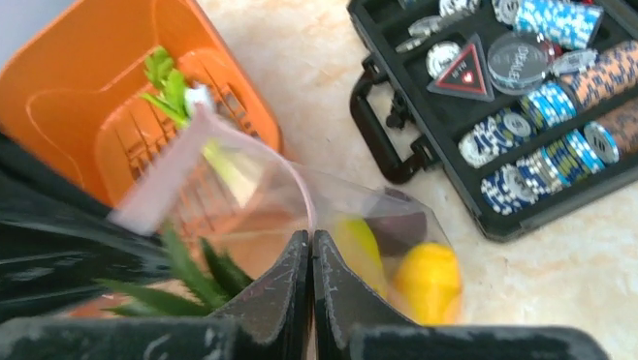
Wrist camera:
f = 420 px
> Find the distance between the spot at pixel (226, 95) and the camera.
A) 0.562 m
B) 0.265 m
A
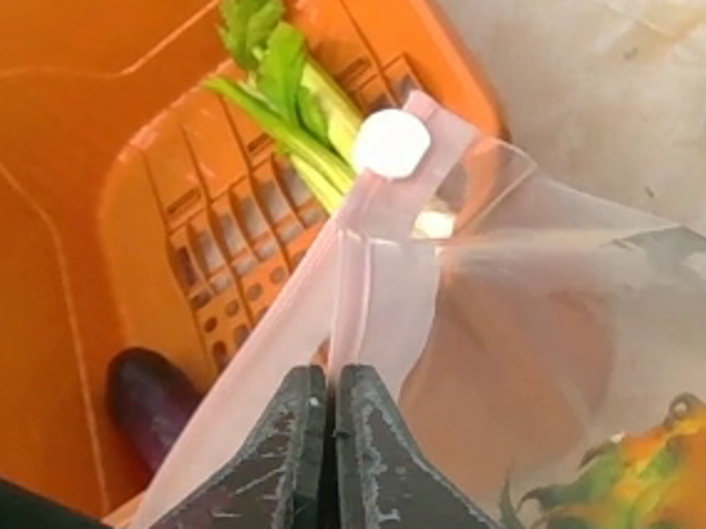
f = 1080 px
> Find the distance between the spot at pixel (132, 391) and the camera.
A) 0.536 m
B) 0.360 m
A
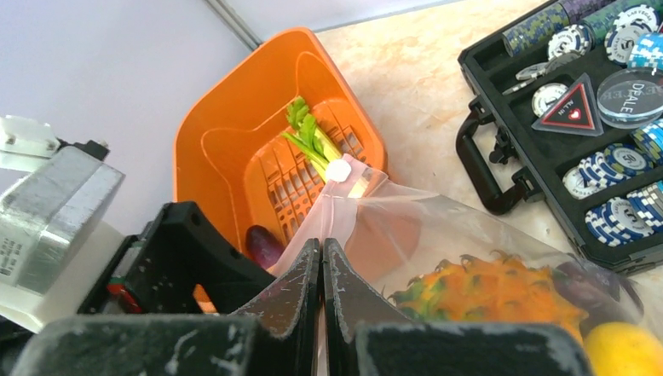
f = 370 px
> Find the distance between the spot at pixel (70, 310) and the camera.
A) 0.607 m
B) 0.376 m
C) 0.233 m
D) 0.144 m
D
